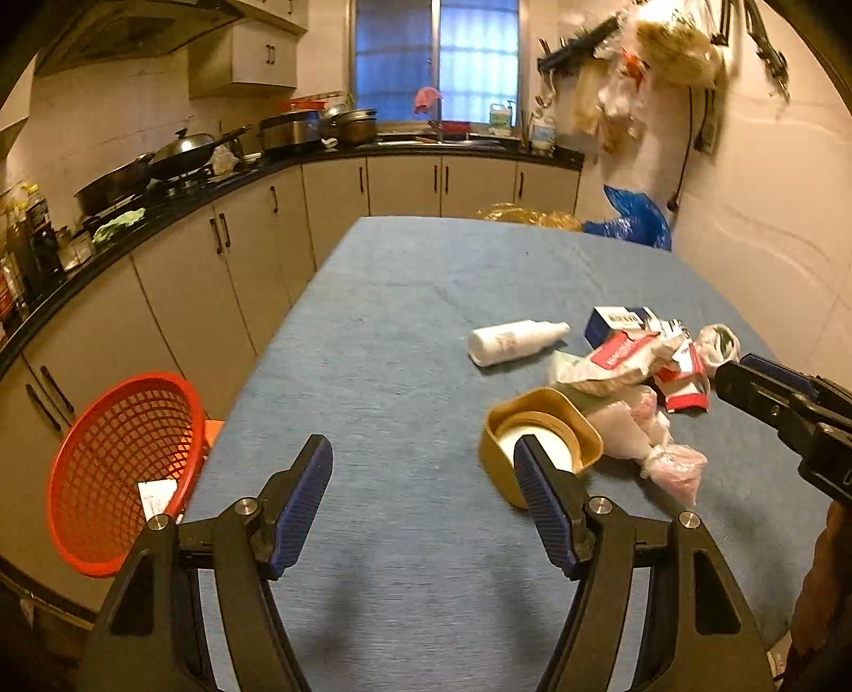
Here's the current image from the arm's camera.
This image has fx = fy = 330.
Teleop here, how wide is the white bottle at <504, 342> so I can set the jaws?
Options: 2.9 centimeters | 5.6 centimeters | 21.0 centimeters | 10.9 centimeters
2.9 centimeters
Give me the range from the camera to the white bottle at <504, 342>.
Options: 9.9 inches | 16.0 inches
9.9 inches
